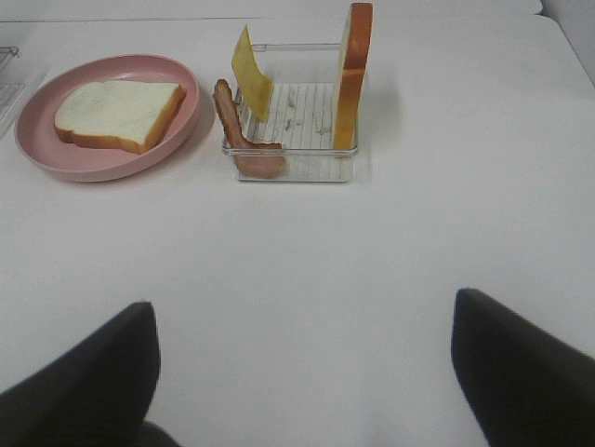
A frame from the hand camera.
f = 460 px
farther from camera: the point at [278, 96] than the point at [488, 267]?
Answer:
yes
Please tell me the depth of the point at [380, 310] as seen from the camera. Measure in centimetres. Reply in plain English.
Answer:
38.1 cm, roughly.
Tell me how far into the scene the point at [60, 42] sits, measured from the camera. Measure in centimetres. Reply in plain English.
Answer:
Approximately 69.1 cm.
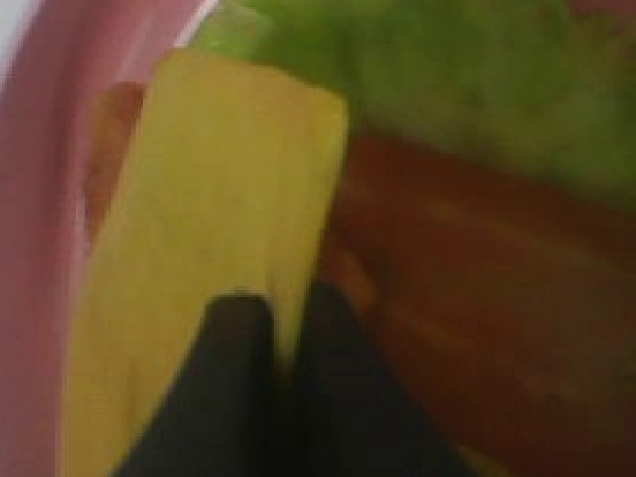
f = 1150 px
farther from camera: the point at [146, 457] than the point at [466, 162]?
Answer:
no
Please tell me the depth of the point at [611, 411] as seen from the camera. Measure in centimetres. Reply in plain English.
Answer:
17.0 cm, roughly.
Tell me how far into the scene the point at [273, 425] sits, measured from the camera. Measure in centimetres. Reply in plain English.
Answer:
Approximately 10.5 cm.
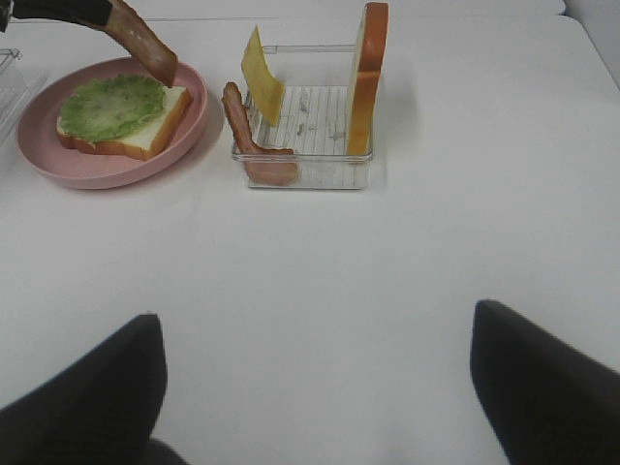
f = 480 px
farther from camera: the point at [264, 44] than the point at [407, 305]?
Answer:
yes
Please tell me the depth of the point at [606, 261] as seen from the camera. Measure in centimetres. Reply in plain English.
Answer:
40.6 cm, roughly.
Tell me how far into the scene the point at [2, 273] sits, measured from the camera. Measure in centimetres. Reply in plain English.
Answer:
Approximately 43.6 cm.
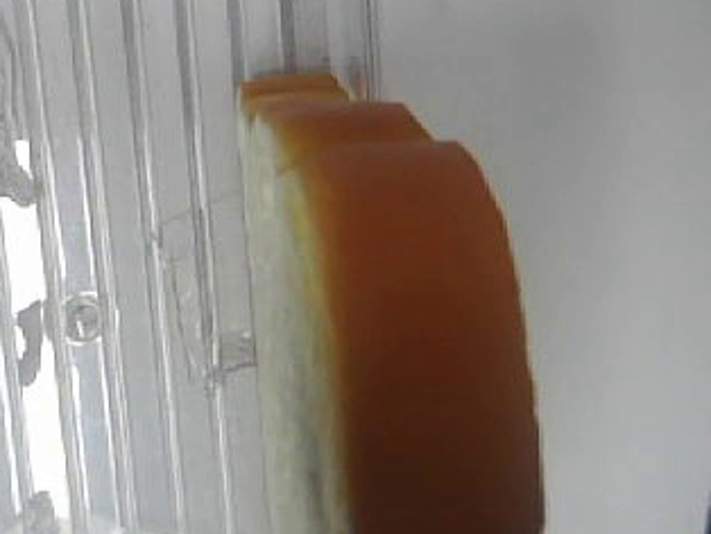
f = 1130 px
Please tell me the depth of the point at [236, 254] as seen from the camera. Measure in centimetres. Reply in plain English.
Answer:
24.7 cm, roughly.
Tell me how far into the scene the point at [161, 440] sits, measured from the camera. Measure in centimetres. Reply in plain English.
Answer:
Approximately 25.5 cm.
